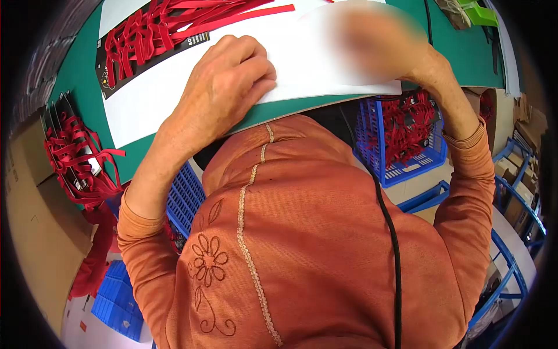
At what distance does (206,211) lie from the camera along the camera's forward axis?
0.594ft

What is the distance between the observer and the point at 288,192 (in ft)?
0.57

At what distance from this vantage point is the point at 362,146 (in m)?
0.85

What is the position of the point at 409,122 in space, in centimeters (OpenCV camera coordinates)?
(59.1, -24.2, 63.3)

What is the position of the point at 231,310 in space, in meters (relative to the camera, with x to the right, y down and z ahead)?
(-0.042, 0.117, 0.118)

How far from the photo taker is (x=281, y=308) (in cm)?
11.0

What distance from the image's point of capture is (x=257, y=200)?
177 millimetres

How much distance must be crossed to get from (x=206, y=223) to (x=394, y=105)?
842mm

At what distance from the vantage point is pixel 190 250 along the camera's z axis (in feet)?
0.55

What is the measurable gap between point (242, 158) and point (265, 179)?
0.261ft

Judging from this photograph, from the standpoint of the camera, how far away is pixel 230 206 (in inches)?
6.91

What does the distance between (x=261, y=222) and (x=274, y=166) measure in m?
0.07

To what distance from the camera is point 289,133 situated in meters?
0.29

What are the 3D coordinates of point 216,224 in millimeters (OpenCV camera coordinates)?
(-62, 47, 163)

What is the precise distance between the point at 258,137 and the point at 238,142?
0.04 m

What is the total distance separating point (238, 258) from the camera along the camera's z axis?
0.468 feet
